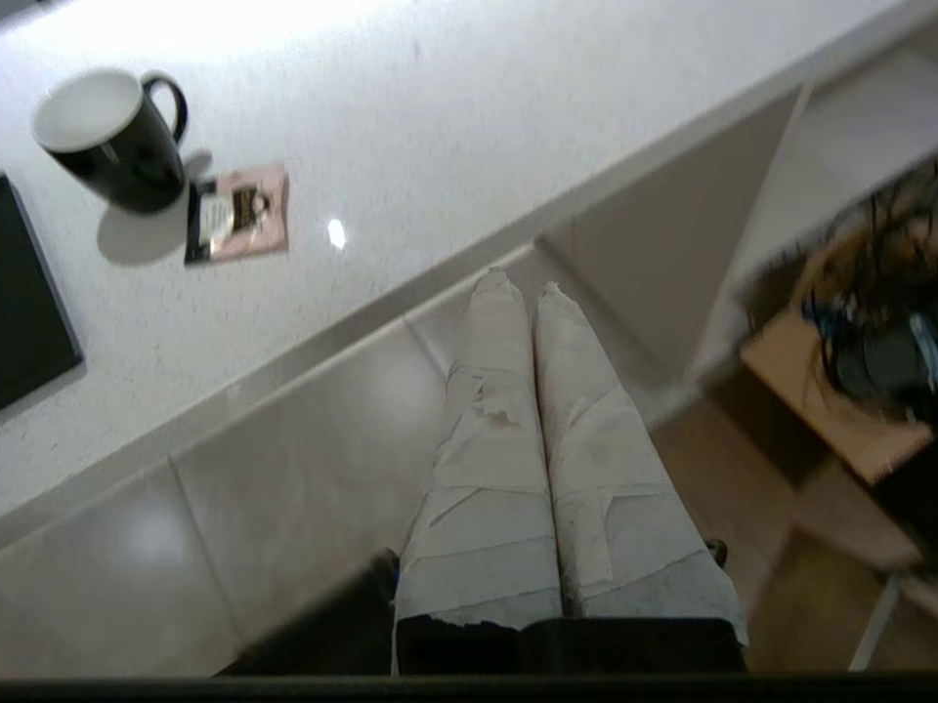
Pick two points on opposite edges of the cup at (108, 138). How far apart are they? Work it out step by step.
True size ≈ 9.9 cm
Opposite edges: (107, 199), (111, 69)
Size in pixels = √((111 − 107)² + (199 − 69)²) = 130 px
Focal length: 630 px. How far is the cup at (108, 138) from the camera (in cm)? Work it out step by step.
Distance from the camera = focal length × true size ÷ size in pixels = 630 × 9.9 ÷ 130 = 48.0 cm
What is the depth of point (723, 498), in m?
1.24
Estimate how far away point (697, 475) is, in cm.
125.4
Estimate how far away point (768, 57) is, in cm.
57.0
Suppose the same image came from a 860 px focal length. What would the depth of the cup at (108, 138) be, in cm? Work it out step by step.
Distance from the camera = focal length × true size ÷ size in pixels = 860 × 9.9 ÷ 130 = 65.5 cm
